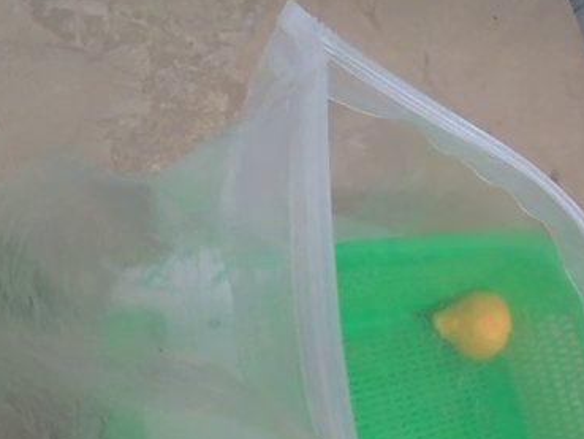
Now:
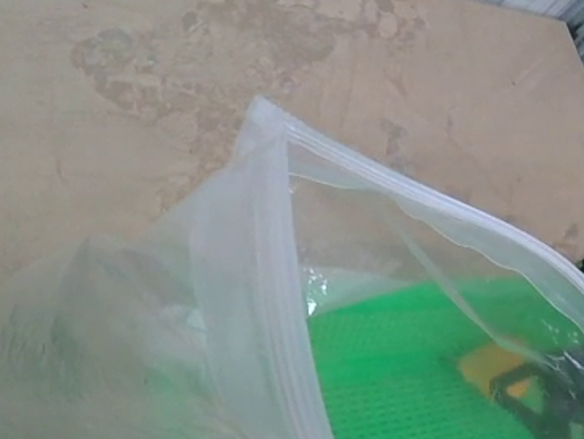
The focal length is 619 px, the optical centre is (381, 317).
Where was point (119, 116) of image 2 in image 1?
[60, 49]
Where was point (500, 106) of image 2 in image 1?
[481, 43]
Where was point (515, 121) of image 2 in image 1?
[496, 59]
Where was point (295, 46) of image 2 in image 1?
out of view
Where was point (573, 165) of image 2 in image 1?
[556, 108]
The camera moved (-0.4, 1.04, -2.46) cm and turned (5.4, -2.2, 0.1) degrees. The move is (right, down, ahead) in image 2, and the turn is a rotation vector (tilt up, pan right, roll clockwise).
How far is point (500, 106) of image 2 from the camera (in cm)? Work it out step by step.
Match in image 1: (481, 43)
Lens distortion: small
Without the rotation = (481, 43) rotated by (-5.4, 2.2, -0.1) degrees = (501, 108)
Disparity in y = 108 - 106 = 2 px, too small to triangulate
Depth by eye ≈ 71.6 cm
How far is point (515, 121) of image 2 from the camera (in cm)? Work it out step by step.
Match in image 1: (496, 59)
Lens distortion: small
Without the rotation = (496, 59) rotated by (-5.4, 2.2, -0.1) degrees = (516, 123)
Disparity in y = 123 - 121 = 2 px, too small to triangulate
Depth by eye ≈ 72.2 cm
